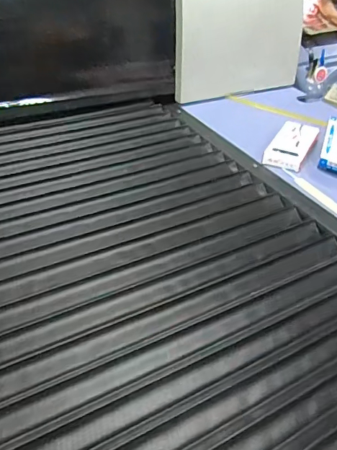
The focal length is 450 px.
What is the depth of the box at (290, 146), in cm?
89.5
